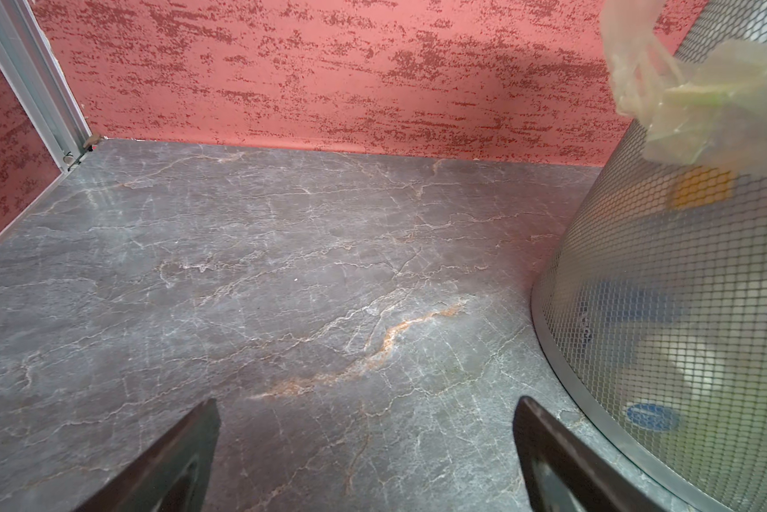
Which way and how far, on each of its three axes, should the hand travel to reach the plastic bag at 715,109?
0.136 m to the right, 0.080 m up and 0.063 m forward

